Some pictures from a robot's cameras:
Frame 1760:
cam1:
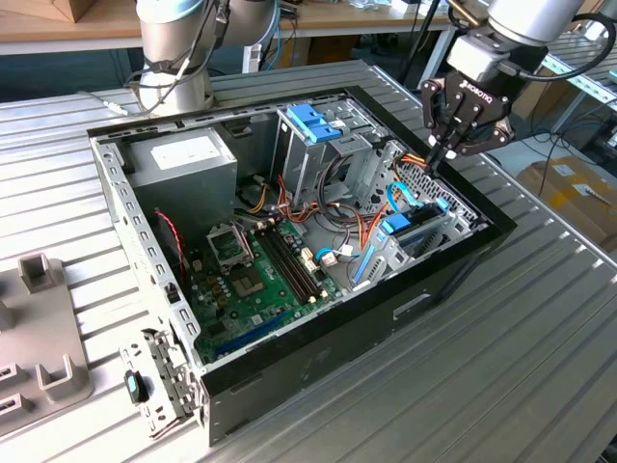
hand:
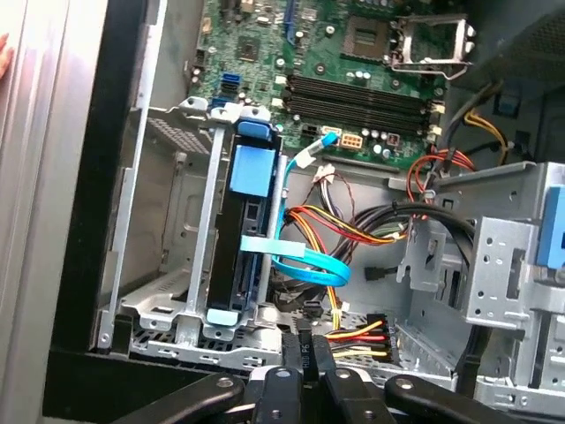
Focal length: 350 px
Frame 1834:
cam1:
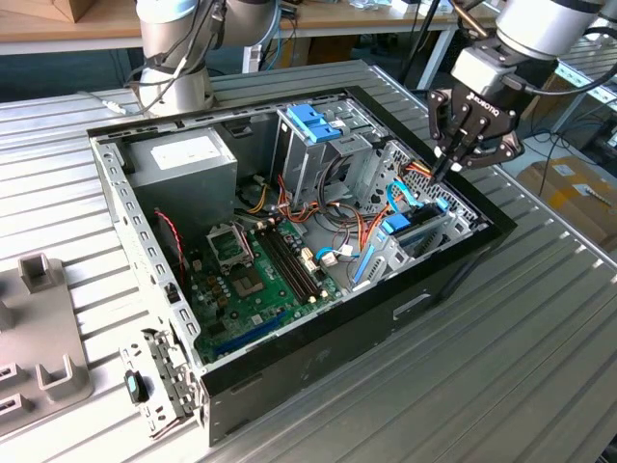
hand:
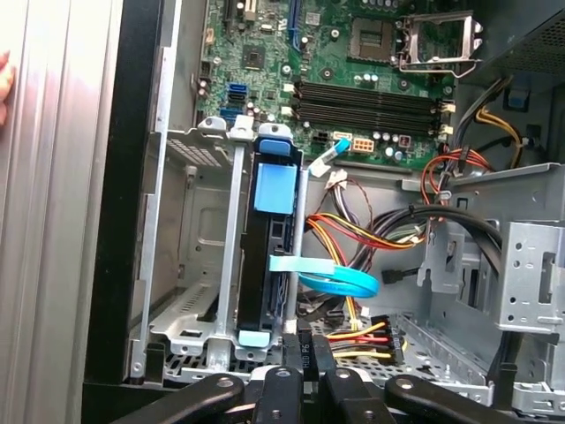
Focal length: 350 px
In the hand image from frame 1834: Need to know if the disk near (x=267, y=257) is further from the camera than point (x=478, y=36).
Nope.
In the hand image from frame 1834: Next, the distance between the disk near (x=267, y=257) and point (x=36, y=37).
Looks like 0.345 m.
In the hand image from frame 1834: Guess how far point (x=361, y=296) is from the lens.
The camera is 0.230 m from point (x=361, y=296).
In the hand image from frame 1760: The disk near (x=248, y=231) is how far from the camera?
0.201 m or so.
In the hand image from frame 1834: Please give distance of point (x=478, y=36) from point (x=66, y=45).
roughly 0.398 m
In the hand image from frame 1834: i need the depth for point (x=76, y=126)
0.349 m or so.
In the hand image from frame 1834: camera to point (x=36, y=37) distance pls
I'd say 0.345 m.
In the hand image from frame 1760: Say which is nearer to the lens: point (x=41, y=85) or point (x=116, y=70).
That's point (x=116, y=70).
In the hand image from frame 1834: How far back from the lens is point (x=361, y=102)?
Around 0.336 m.
